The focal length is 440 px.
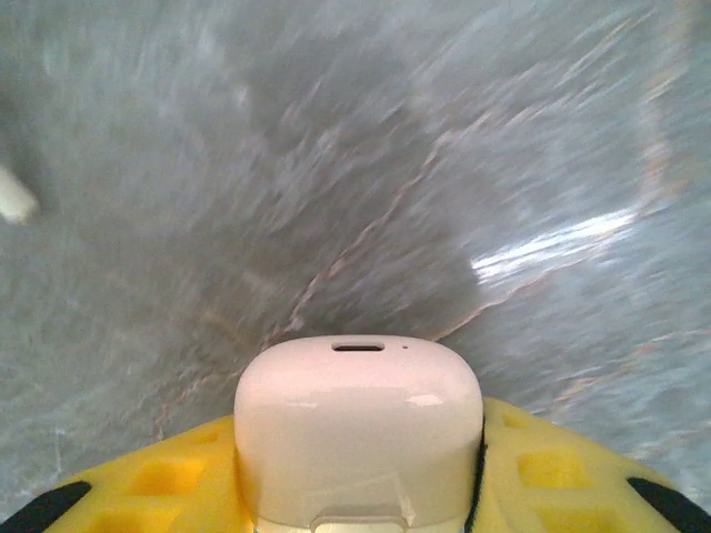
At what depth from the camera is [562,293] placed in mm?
97

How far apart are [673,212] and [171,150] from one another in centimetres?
10.4

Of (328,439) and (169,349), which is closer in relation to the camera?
(328,439)

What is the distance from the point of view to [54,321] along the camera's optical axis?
0.093m

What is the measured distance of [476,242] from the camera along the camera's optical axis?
0.092m

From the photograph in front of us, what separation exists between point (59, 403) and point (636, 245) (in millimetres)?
134

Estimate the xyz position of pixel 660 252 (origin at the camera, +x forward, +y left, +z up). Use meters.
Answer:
(0.095, -0.068, 0.003)

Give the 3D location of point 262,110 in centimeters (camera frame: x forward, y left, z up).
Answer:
(8.1, 1.6, 2.9)

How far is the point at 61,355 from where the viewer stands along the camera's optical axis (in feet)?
0.315

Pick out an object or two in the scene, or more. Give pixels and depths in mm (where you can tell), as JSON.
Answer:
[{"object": "white charging case", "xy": [358, 426], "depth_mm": 70}, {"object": "blurred white earbud", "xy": [13, 199]}]

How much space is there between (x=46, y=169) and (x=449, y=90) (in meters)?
0.078

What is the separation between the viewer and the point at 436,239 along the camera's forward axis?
91 mm

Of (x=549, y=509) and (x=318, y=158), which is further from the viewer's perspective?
(x=318, y=158)

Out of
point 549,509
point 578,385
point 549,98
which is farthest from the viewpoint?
point 578,385

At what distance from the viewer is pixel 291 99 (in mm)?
81

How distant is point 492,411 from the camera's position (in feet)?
0.279

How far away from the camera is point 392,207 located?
8.9 cm

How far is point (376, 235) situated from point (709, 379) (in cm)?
9.2
